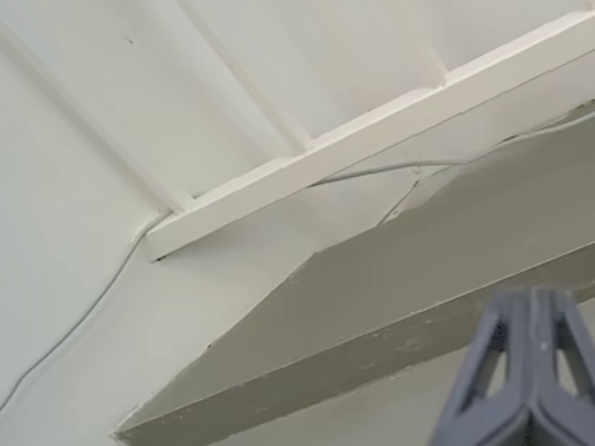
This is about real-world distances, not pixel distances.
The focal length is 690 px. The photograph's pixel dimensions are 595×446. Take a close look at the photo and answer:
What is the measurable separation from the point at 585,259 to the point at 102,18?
0.648 meters

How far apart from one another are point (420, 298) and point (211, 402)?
0.321 metres

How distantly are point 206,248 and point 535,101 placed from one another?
506mm

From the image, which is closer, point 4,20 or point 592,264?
point 592,264

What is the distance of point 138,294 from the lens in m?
0.999

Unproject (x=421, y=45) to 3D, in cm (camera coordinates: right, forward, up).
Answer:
(13.4, 75.3, 19.6)

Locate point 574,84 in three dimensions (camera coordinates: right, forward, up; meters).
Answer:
(0.379, 0.903, 0.197)

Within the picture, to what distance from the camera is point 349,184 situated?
1080 mm

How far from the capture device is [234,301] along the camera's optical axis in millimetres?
1057

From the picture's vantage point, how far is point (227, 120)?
100.9cm

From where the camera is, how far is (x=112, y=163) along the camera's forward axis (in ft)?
3.155

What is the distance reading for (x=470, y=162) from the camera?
97.7 cm

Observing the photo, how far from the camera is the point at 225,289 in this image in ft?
3.443

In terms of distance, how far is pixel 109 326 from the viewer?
3.251 ft

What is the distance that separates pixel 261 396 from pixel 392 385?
182 mm

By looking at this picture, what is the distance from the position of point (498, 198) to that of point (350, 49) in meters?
0.314

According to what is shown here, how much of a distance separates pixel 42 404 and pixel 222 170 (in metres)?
0.372

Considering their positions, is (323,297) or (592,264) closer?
(592,264)

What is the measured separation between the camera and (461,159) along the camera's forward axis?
1.009m

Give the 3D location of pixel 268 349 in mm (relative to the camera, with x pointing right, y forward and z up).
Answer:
(-35, 942, -167)
